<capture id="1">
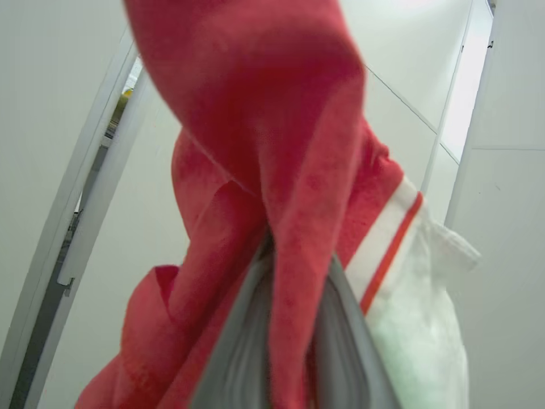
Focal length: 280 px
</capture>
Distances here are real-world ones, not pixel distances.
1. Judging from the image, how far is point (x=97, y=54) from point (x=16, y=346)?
Approximately 19.6 inches.
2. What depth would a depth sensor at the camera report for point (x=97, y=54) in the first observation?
Approximately 18.7 inches.
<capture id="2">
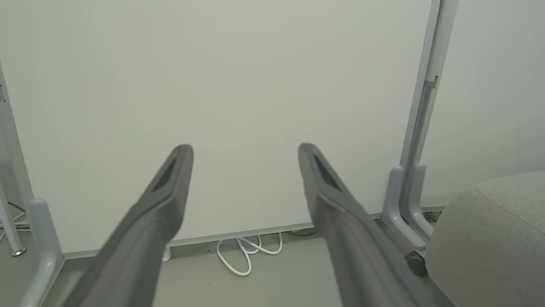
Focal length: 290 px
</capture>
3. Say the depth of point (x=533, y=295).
Approximately 17.4 inches.
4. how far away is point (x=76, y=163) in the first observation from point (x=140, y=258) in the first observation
Approximately 8.0 inches.
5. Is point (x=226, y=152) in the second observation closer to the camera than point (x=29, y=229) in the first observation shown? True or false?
False.
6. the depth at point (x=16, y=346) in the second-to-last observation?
Approximately 18.6 inches.
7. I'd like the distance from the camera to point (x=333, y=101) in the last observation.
Approximately 28.5 inches.
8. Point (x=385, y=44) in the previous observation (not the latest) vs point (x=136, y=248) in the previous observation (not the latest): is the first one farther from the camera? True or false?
True.
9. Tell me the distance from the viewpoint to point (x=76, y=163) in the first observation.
Approximately 19.1 inches.
